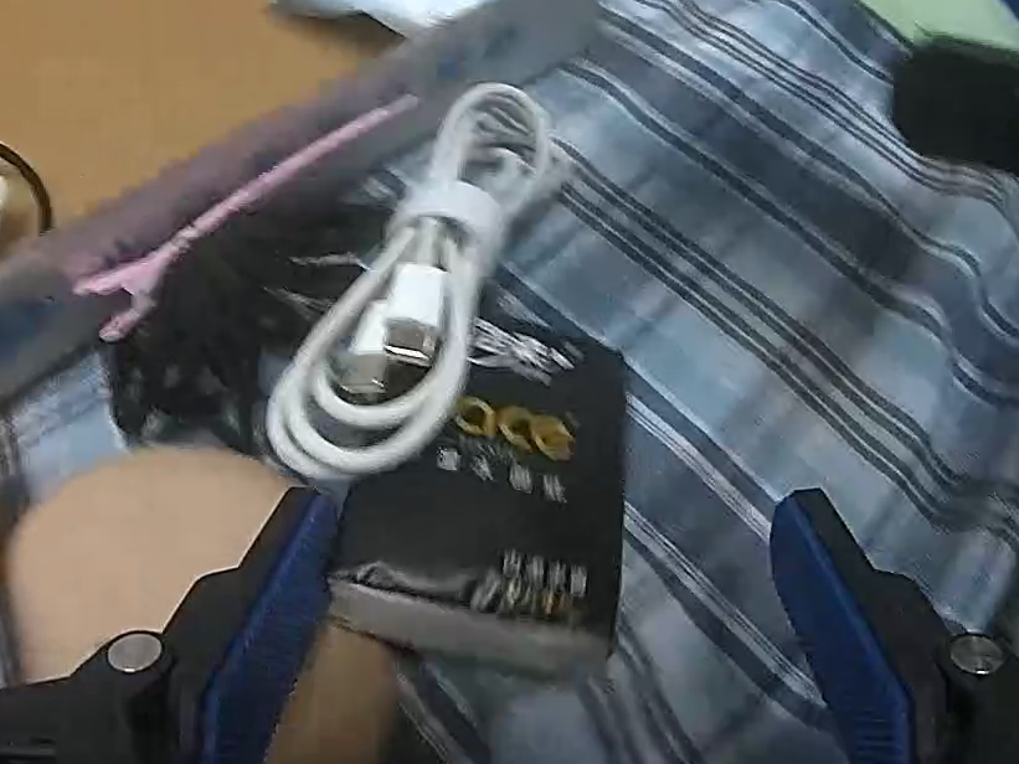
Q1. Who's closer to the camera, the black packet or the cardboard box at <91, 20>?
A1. Between the black packet and the cardboard box at <91, 20>, the one more in the foreground is the black packet.

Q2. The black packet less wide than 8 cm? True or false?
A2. True.

